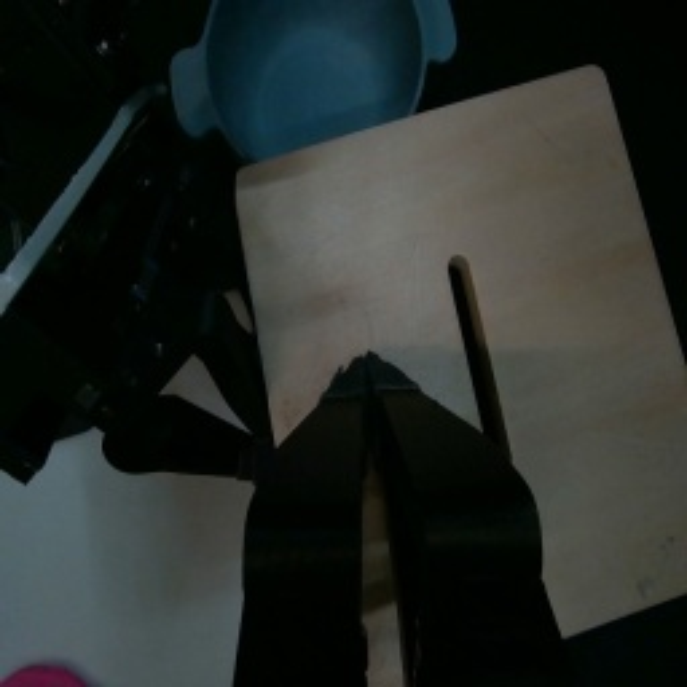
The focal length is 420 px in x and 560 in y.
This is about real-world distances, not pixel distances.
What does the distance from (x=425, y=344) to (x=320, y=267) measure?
40 millimetres

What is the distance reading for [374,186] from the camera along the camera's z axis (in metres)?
0.142

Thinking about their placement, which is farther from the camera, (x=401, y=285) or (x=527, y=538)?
(x=401, y=285)

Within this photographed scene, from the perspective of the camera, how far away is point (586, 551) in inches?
5.33

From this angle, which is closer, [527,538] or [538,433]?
[527,538]

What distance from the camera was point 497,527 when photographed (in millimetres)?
72

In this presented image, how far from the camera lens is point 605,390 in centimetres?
13.9

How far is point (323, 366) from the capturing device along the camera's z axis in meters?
0.137

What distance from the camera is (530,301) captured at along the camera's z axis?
0.459ft

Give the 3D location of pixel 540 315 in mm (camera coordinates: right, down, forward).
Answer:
(66, -7, 140)

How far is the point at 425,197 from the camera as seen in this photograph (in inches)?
5.59

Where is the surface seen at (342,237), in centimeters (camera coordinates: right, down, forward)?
(0.0, -2.7, 14.1)

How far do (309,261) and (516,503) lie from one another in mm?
89

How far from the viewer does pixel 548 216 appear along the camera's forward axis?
0.142 metres

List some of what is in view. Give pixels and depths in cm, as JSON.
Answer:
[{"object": "wooden box", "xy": [551, 242], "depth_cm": 14.1}]

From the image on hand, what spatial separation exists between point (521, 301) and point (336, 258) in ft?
0.206

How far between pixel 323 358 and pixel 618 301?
0.101 meters

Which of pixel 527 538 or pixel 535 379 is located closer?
pixel 527 538
